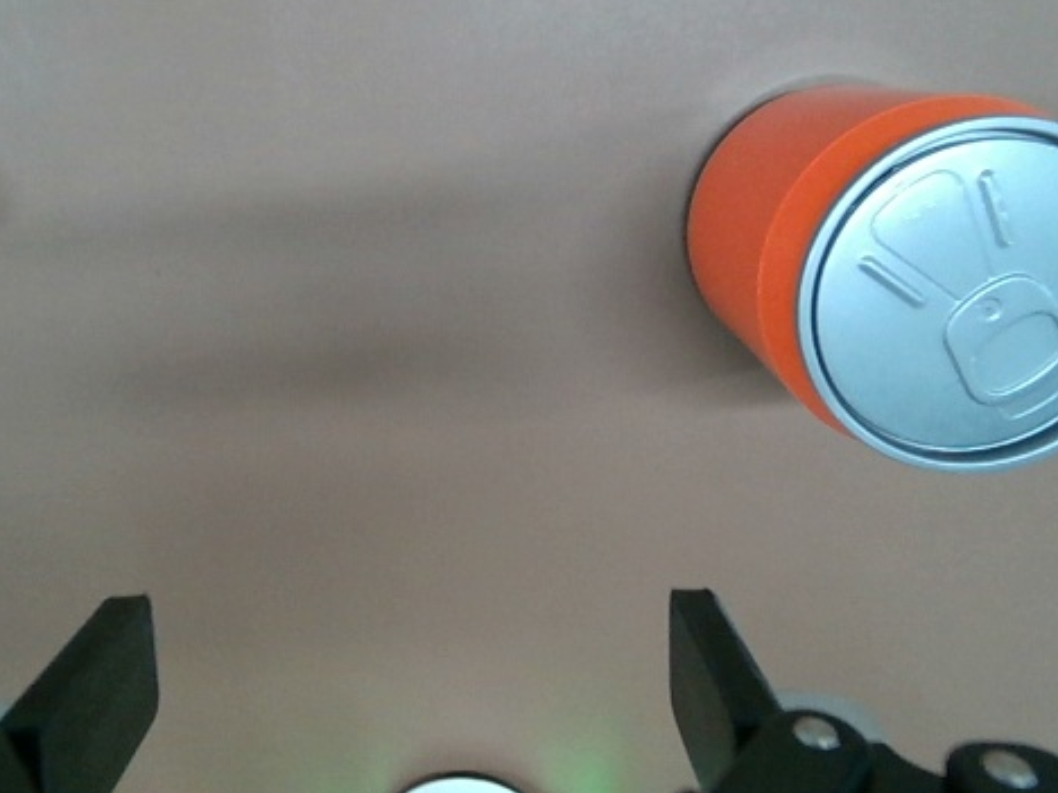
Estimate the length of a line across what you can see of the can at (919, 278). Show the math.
True size ≈ 16.3 cm
Endpoints: (844, 430), (1009, 101)
Size in pixels = √((1009 − 844)² + (430 − 101)²) = 368 px
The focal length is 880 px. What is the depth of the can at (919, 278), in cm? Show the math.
Distance from the camera = focal length × true size ÷ size in pixels = 880 × 16.3 ÷ 368 = 39.0 cm
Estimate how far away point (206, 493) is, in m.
0.654
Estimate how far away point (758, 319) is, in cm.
44.3
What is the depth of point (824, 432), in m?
0.625
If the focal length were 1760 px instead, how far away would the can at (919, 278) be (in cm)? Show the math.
Distance from the camera = focal length × true size ÷ size in pixels = 1760 × 16.3 ÷ 368 = 78.0 cm
